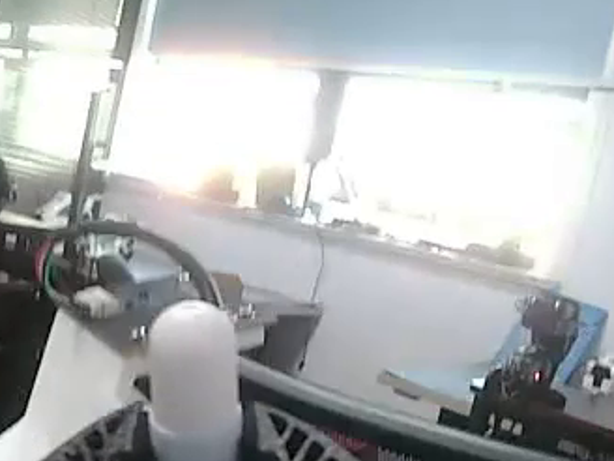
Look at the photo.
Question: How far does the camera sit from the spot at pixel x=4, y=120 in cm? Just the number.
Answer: 309

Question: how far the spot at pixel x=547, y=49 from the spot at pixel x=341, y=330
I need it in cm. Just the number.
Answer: 94

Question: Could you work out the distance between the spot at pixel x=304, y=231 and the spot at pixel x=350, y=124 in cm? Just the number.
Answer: 35

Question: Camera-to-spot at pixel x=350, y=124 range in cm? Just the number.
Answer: 260

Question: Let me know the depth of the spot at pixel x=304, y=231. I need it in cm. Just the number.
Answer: 262

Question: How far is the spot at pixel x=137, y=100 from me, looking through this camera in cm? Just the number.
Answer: 306

